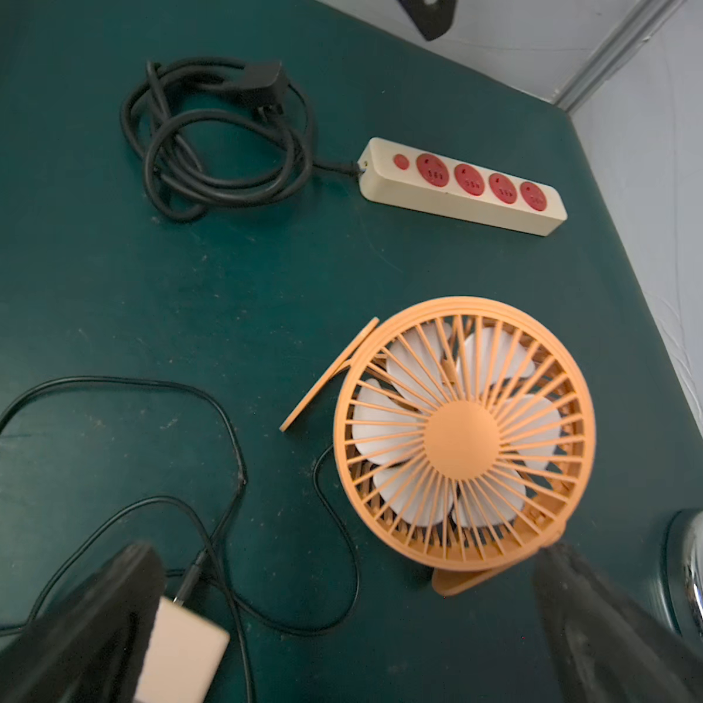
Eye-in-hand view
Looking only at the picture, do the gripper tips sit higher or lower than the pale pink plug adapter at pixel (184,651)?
Higher.
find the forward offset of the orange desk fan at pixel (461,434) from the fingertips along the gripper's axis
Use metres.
0.090 metres.
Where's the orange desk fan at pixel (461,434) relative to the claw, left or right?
Right.
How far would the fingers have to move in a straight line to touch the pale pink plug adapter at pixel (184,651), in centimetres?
13.8 centimetres.
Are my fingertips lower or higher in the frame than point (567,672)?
Higher.
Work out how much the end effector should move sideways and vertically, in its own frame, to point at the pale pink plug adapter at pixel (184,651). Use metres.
0.072 metres left, then 0.111 metres down.
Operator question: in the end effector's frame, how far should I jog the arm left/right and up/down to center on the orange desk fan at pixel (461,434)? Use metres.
0.058 metres right, then 0.034 metres down.
